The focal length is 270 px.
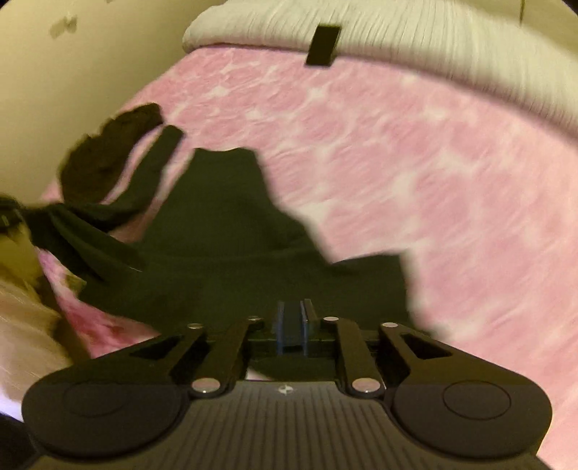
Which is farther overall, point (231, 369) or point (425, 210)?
point (425, 210)

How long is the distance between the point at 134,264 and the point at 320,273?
293 millimetres

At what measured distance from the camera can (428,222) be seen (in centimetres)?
34.3

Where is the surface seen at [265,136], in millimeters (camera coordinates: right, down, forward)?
(-40, -211, 498)

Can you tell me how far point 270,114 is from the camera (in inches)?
20.86

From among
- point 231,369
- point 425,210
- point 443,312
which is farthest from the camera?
point 425,210

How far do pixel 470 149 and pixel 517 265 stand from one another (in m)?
0.228

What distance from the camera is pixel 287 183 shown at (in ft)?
1.396

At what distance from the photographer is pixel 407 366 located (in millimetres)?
62

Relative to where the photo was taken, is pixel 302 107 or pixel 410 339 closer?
pixel 410 339

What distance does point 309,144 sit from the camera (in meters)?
0.460

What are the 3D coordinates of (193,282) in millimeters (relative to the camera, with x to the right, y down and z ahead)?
(-123, 50, 341)

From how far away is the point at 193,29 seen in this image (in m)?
0.761

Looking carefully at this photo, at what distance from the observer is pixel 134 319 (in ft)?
1.131

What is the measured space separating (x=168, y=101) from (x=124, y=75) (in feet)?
2.980

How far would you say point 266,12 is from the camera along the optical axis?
628 mm

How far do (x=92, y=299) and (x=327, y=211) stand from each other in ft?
1.351

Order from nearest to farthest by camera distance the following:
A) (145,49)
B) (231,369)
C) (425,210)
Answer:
(231,369), (425,210), (145,49)

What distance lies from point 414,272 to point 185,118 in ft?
2.038

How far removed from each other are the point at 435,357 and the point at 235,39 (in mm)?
1004

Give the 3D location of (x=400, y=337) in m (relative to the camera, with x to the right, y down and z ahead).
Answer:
(0.038, 0.031, 0.080)

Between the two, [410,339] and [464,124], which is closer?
[410,339]

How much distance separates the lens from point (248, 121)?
533 mm
